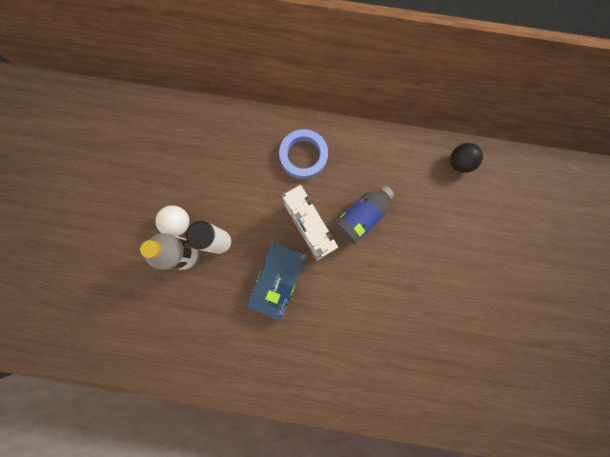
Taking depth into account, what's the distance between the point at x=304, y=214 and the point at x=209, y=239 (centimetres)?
approx. 18.1 cm
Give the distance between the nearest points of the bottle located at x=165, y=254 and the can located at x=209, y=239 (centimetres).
approx. 2.1 cm
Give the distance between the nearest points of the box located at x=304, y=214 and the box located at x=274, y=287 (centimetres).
approx. 1.5 cm
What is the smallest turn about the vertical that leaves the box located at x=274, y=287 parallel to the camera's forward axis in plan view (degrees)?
approx. 21 deg
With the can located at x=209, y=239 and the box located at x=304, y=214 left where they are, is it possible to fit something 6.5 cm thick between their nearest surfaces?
yes
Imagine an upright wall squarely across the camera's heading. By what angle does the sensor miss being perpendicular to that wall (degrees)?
approx. 8 deg
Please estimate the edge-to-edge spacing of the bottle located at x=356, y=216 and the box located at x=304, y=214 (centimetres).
approx. 2.9 cm
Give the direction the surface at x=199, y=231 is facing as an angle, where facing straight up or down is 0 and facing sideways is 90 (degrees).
approx. 0 deg
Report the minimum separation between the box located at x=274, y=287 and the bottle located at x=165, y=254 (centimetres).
approx. 14.2 cm
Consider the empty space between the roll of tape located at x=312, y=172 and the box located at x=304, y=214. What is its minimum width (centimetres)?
approx. 4.3 cm
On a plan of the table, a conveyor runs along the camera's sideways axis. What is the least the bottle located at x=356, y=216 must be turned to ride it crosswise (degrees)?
approx. 45 deg
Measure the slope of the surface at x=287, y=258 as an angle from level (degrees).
approx. 0 deg
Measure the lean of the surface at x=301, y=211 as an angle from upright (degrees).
approx. 90 deg
